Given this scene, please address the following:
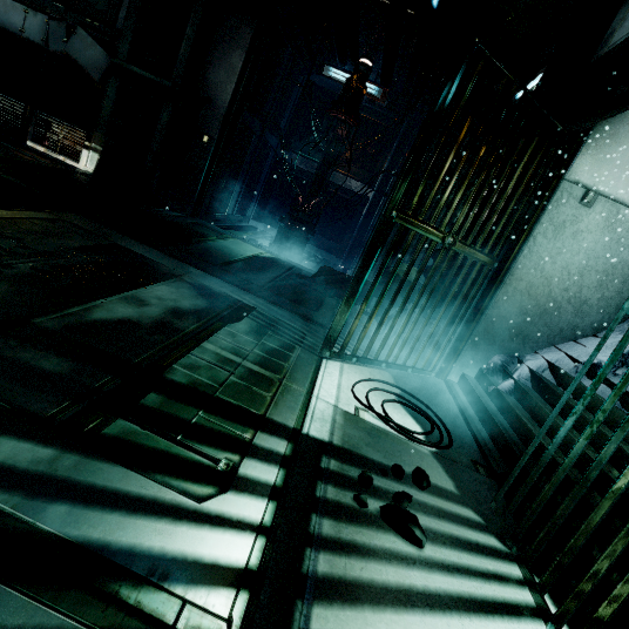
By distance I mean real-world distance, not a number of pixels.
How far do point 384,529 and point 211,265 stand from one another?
3.98 meters

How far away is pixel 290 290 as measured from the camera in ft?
18.4

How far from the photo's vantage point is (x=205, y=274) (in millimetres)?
4593

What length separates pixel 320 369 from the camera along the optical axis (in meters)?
3.42

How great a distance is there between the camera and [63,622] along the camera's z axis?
107 centimetres

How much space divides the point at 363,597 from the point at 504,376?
3.38m

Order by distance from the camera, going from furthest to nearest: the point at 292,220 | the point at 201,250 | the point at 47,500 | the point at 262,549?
the point at 292,220, the point at 201,250, the point at 262,549, the point at 47,500

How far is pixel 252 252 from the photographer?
703cm

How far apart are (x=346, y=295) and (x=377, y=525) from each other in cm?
199

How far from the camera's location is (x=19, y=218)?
3669 mm

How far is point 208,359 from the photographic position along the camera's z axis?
2719mm

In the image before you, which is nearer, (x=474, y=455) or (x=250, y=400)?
(x=250, y=400)

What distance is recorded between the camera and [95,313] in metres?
2.61

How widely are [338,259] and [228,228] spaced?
12.2ft

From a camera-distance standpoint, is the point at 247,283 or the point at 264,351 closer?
the point at 264,351

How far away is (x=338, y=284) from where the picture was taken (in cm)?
648

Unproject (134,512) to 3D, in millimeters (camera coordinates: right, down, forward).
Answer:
(-684, 744, 1447)

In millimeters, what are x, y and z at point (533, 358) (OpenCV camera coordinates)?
(2485, 488, 4325)

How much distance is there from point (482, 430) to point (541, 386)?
0.82 metres

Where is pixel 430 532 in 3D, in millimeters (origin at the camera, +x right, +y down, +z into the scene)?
(611, 1150, 2055)

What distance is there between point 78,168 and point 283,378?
316 inches

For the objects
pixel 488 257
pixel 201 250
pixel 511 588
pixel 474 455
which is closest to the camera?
pixel 511 588
